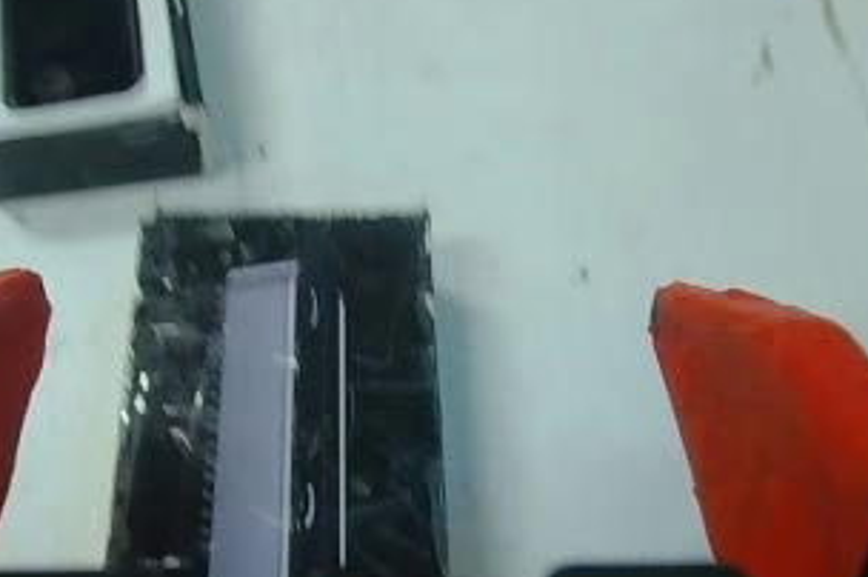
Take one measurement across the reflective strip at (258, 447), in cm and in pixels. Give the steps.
True span: about 1.2 cm
Endpoints: (217, 445), (291, 449)
Span in the image = sqrt((291 - 217)^2 + (449 - 445)^2) = 74 px
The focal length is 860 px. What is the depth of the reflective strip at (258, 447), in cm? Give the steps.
Depth = focal length * true span / span in the image = 860 * 1.2 / 74 = 13.9 cm
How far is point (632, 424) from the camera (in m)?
0.171
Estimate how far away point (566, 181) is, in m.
0.193
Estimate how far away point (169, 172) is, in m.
0.188
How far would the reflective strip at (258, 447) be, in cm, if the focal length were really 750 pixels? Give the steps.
Depth = focal length * true span / span in the image = 750 * 1.2 / 74 = 12.2 cm
